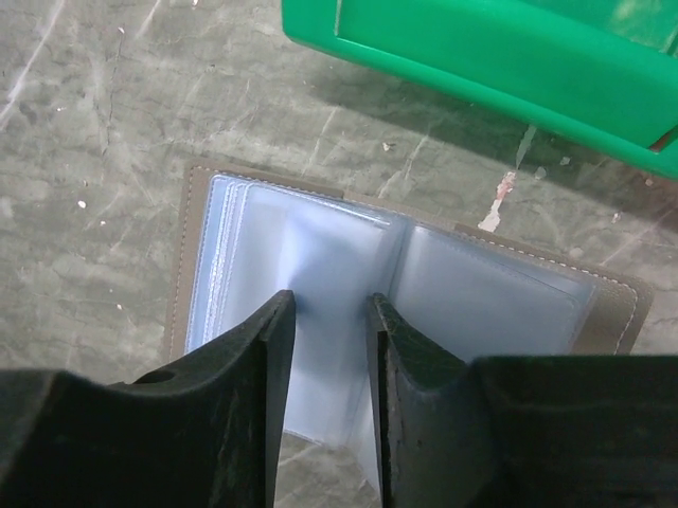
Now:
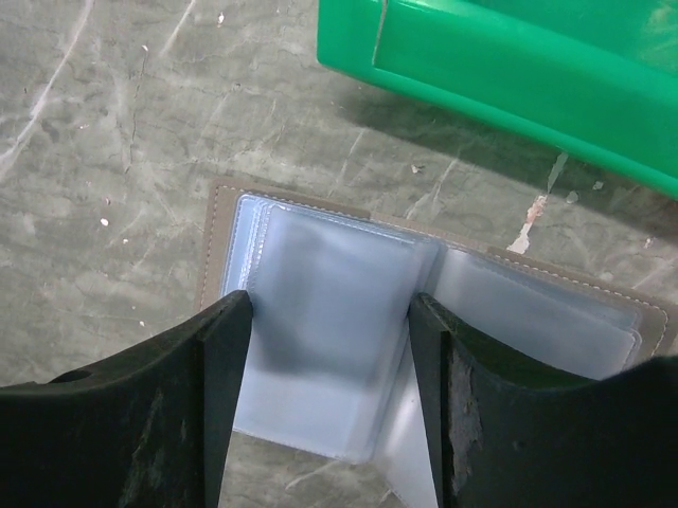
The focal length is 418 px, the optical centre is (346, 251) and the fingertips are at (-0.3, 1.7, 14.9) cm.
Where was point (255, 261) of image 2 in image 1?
[229, 240]
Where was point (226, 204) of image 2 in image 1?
[200, 185]
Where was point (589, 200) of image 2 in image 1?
[557, 176]
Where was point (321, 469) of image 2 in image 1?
[299, 454]
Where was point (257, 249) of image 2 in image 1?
[231, 227]
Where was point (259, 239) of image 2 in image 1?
[232, 218]
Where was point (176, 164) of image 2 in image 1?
[152, 145]
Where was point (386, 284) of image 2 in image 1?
[359, 261]
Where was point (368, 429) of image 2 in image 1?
[342, 412]
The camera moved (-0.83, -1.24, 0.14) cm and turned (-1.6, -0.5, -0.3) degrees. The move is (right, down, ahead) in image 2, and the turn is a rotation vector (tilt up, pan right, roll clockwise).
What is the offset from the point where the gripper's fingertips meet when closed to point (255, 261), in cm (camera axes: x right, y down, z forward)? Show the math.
In image 1: (229, 240)
Lens distortion: small
Without the rotation = (229, 240) rotated by (1.6, 0.5, 0.3) degrees = (233, 228)
Shift in y = 228 - 261 = -33 px
Pixels from centre = 228 - 251 = -23 px
Depth = (focal length × move down - pixels from centre × move ahead) / shift = (418 × (-1.24) - (-23) × 0.14) / (-33) = (-518.32 - (-3.22)) / (-33) = -515.1 / (-33) = 15.6 cm
Right of the camera = (x - centre x) × depth / focal length = (255 - 346) × 15.6 / 418 = -3.4 cm
Down from the camera = (y - centre y) × depth / focal length = (261 - 251) × 15.6 / 418 = 0.4 cm
From the fingertips = (right, down, depth) - fingertips = (-3.4, 0.4, 15.6) - (-0.3, 1.7, 14.9) = (-3.1, -1.3, 0.7) cm
If I closed now, would that point be between the fingertips? maybe
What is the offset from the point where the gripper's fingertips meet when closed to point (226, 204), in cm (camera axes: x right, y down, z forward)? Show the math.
In image 1: (200, 185)
Lens distortion: small
Without the rotation = (200, 185) rotated by (1.6, 0.5, 0.3) degrees = (204, 172)
Shift in y = 172 - 204 = -32 px
Pixels from centre = 172 - 251 = -79 px
Depth = (focal length × move down - pixels from centre × move ahead) / shift = (418 × (-1.24) - (-79) × 0.14) / (-32) = (-518.32 - (-11.06)) / (-32) = -507.26 / (-32) = 15.9 cm
Right of the camera = (x - centre x) × depth / focal length = (226 - 346) × 15.9 / 418 = -4.6 cm
Down from the camera = (y - centre y) × depth / focal length = (204 - 251) × 15.9 / 418 = -1.8 cm
From the fingertips = (right, down, depth) - fingertips = (-4.6, -1.8, 15.9) - (-0.3, 1.7, 14.9) = (-4.3, -3.5, 1.0) cm
If I closed now, would that point be between the fingertips? no
